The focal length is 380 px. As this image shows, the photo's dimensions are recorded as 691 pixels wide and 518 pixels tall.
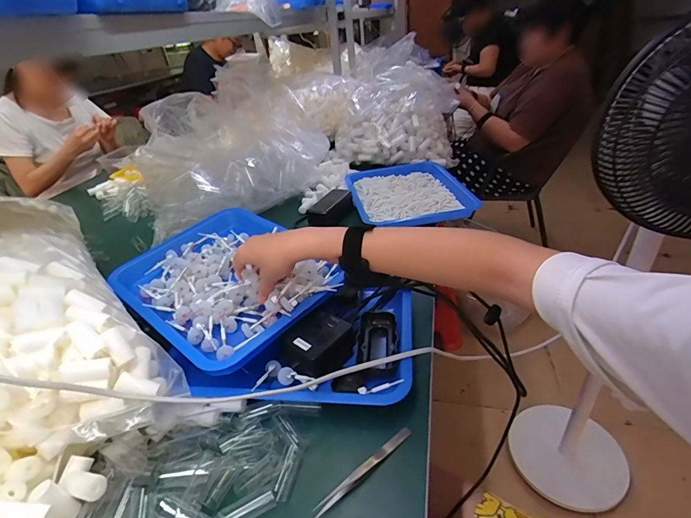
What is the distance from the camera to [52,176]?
1.370 meters

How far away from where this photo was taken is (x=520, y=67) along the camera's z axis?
1629 mm

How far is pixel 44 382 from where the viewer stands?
34.9 centimetres

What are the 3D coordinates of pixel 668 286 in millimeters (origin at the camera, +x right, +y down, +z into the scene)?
(226, 19, 264)

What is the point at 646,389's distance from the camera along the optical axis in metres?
0.273

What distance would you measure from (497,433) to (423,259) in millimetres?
1114

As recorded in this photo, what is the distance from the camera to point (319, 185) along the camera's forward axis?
997 mm

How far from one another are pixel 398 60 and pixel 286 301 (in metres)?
2.516

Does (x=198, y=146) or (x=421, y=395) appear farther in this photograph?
(x=198, y=146)

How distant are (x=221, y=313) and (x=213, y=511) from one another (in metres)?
0.229

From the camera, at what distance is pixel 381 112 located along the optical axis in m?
1.123

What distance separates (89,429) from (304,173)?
2.601ft

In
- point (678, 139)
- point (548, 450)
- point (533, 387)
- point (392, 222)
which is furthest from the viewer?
point (533, 387)

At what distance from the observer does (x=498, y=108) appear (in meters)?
1.915

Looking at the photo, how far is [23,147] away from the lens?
1.311 m

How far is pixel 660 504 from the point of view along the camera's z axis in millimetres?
995

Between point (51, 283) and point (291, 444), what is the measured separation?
32.1cm

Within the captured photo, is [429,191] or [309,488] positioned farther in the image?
[429,191]

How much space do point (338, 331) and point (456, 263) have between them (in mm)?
188

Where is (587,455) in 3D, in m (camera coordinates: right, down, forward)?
(0.680, 0.551, 1.059)

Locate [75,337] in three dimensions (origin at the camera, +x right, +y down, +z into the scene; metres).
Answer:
(-0.276, 0.080, 0.385)

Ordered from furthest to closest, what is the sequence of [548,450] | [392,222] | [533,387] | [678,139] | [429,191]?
[533,387]
[548,450]
[429,191]
[392,222]
[678,139]

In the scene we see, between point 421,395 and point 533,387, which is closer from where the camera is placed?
point 421,395
